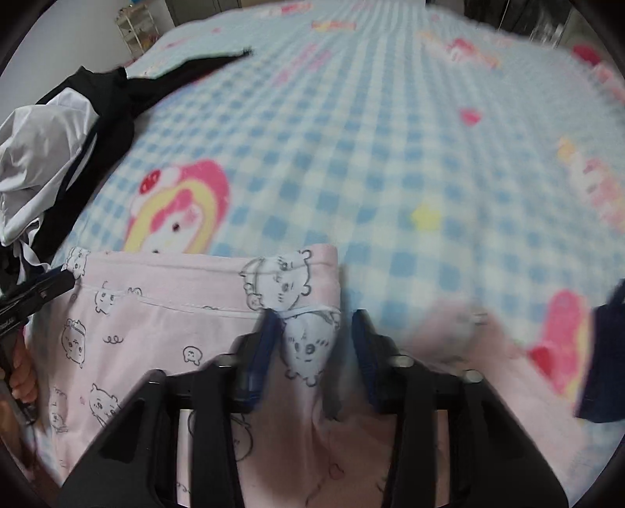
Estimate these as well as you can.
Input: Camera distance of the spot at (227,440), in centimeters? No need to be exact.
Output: ~5 cm
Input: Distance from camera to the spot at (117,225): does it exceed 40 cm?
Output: no
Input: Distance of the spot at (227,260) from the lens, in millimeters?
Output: ~136 mm
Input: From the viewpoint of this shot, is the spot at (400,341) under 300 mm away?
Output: yes
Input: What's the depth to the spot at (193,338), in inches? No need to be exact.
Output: ~5 in
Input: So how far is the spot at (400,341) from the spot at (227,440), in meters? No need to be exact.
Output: ~0.09 m
